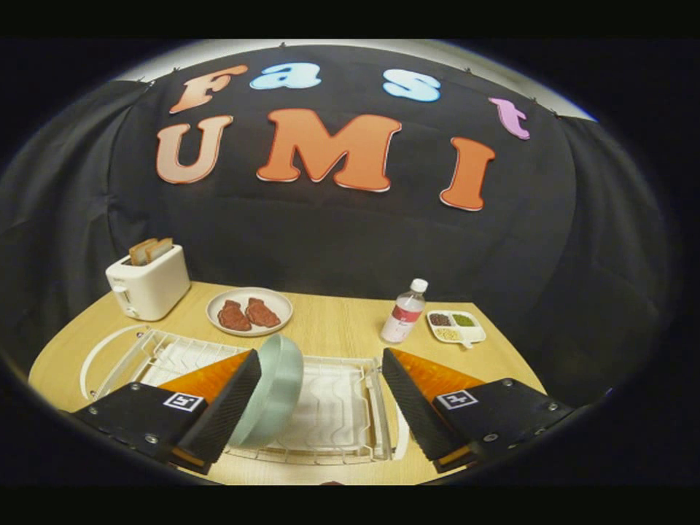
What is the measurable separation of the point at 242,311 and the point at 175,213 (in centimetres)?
40.8

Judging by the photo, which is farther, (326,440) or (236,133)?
(236,133)

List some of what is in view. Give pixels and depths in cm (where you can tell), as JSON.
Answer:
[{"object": "white toaster", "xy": [148, 285], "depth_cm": 36.3}, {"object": "wooden table", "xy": [337, 325], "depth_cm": 57.4}, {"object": "small bottle", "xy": [403, 313], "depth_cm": 46.8}, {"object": "pale green plate", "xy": [276, 390]}, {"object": "white wire dish rack", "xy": [345, 416]}]

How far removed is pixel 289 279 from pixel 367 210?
31.1cm

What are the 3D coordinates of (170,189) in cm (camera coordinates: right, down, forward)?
(-52.9, -26.1, 52.3)

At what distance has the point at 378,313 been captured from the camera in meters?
0.66

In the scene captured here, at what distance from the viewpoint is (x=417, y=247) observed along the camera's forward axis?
25.48 inches

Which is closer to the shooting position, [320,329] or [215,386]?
[215,386]

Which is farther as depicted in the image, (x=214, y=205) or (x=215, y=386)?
(x=214, y=205)

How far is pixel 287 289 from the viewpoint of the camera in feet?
2.18

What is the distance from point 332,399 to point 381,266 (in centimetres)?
42.9

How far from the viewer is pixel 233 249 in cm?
60.8

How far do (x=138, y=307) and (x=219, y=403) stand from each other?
494mm

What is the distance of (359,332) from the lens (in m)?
0.56

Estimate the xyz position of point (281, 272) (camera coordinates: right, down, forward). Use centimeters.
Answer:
(-19.4, 3.2, 64.4)

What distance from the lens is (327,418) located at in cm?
28.7

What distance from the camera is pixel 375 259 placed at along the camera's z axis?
0.65 meters

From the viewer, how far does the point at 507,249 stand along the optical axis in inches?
26.38
